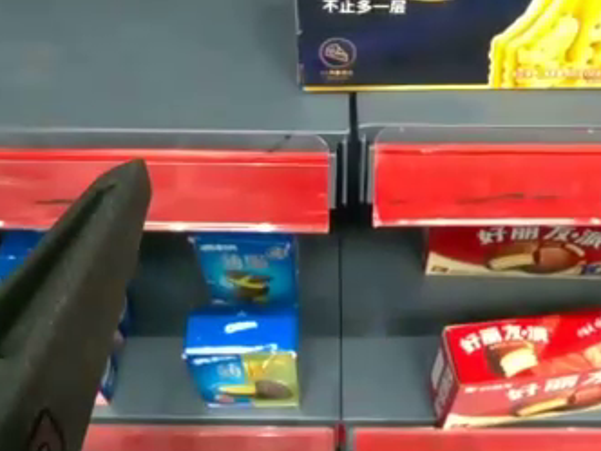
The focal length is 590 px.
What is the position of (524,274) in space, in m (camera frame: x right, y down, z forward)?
(0.260, 0.057, 0.672)

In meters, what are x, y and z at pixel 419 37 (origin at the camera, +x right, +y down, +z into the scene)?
(0.052, -0.082, 0.250)

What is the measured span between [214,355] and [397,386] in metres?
0.21

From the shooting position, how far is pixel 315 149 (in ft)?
0.87

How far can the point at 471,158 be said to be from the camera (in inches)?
10.10

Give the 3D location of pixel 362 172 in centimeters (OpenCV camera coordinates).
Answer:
(2.9, -2.5, 27.1)

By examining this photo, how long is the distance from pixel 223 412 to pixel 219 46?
42.1cm

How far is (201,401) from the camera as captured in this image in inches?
24.57

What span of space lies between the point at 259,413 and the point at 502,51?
46.6 centimetres

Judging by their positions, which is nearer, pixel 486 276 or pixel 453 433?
pixel 453 433

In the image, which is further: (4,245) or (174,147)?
(4,245)

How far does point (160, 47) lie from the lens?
12.12 inches

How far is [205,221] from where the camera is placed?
0.922ft

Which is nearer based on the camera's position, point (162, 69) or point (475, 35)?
point (475, 35)

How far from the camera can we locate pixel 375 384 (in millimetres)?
623

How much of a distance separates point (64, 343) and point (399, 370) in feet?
1.89

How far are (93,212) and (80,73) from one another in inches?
8.71

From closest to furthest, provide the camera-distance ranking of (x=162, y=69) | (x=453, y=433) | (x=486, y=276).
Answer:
1. (x=162, y=69)
2. (x=453, y=433)
3. (x=486, y=276)

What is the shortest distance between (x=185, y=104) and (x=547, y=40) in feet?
0.55

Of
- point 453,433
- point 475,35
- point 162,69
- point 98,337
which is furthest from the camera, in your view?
point 453,433

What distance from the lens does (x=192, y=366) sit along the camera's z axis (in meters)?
0.54

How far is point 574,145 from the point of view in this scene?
0.25 meters

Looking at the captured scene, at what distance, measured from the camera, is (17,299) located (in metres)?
0.09
